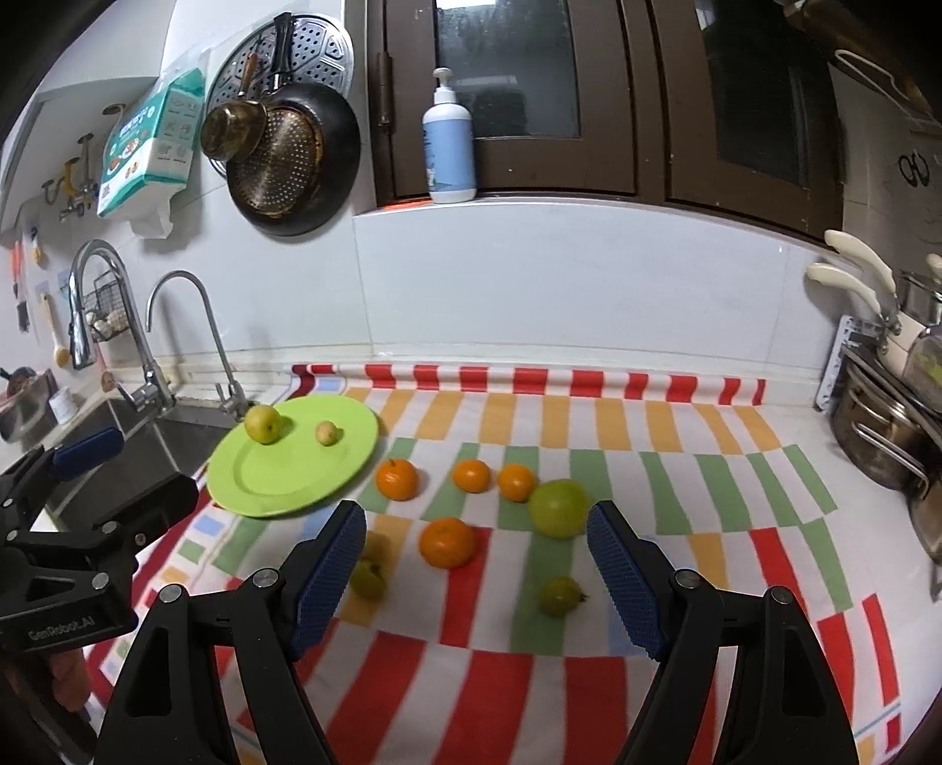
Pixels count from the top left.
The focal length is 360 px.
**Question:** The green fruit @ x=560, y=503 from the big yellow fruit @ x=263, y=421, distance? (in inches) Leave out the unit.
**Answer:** 13.7

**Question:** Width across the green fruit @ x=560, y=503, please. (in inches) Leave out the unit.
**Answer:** 1.9

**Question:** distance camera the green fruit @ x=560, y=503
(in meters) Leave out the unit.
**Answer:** 0.264

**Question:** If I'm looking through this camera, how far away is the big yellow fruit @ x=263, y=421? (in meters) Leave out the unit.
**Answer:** 0.385

